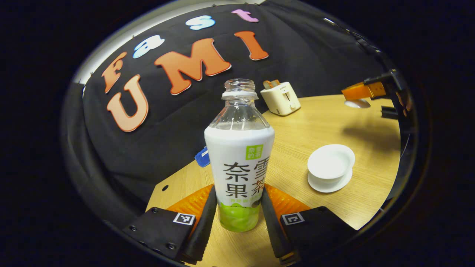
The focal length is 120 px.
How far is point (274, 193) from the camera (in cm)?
11.1
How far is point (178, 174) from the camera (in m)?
0.565
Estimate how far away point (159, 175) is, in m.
0.645
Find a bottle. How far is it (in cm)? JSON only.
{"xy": [239, 134], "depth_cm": 7.6}
